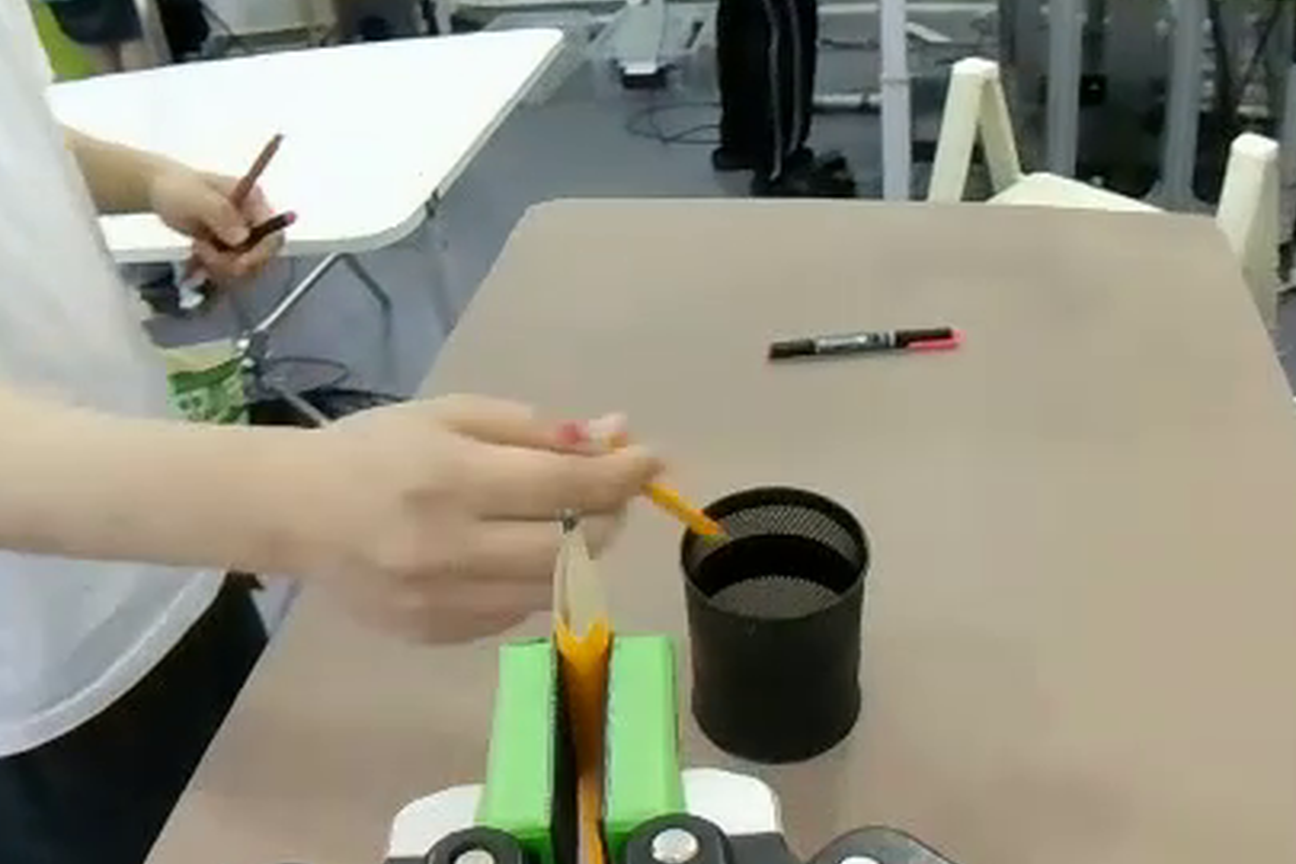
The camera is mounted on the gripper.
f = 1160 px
The pen holder lies at roughly 498 millimeters from the camera.
To grasp the pen holder, the gripper must open about 72 millimeters.
Along its longest axis, the pen holder measures 128 millimeters.
